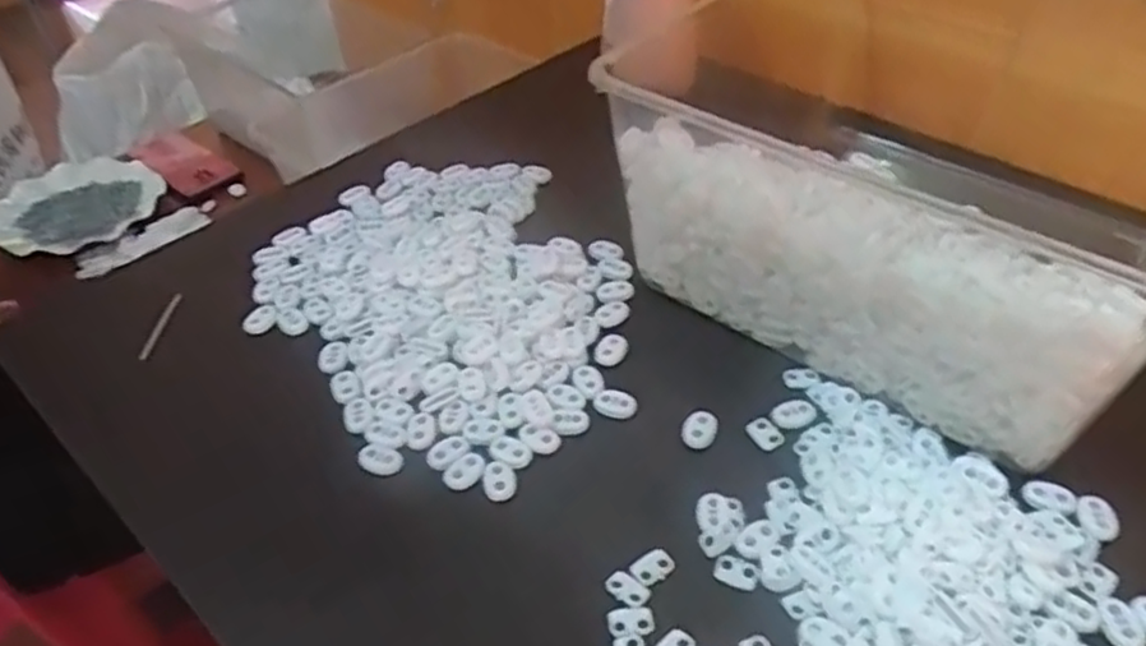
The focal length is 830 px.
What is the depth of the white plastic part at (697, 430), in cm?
43.7
